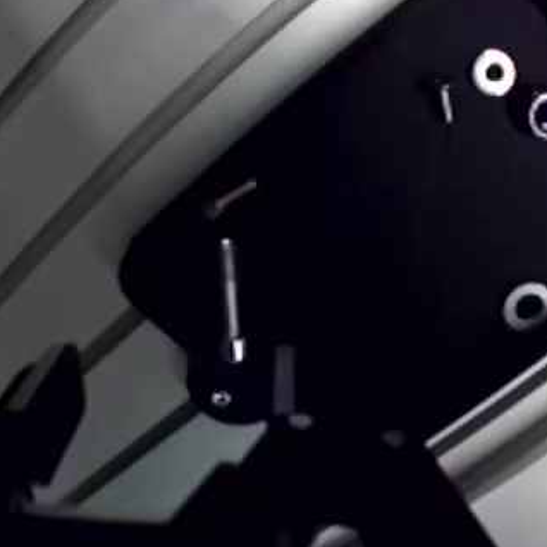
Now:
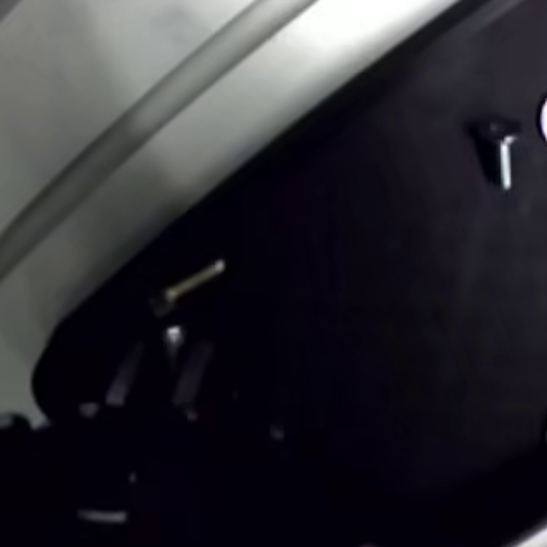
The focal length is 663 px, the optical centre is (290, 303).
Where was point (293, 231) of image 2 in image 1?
[303, 158]
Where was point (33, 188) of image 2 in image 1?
[118, 136]
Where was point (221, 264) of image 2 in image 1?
[253, 181]
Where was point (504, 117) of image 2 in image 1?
[444, 73]
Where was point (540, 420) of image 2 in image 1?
[496, 302]
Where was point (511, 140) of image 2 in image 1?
[448, 87]
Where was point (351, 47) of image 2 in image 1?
[337, 31]
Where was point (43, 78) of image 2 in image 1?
[126, 59]
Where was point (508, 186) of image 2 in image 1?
[450, 120]
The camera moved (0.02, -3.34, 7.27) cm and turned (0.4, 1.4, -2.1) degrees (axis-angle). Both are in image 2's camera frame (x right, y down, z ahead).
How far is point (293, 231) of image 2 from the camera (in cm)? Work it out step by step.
Match in image 1: (303, 158)
Lens distortion: small
Without the rotation = (303, 158) rotated by (-0.4, -1.4, 2.1) degrees = (292, 163)
Disparity in y = 163 - 231 = -68 px
Pixels from centre = 163 - 303 = -140 px
Depth = (focal length * move down - pixels from centre * move ahead) / disparity = (663 * (-3.34) - (-140) * 7.27) / (-68) = (-2214.42 - (-1017.8)) / (-68) = -1196.62 / (-68) = 17.6 cm
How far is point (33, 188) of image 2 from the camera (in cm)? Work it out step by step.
Match in image 1: (118, 136)
Lens distortion: too large to triangulate
Estimated depth: about 16.4 cm
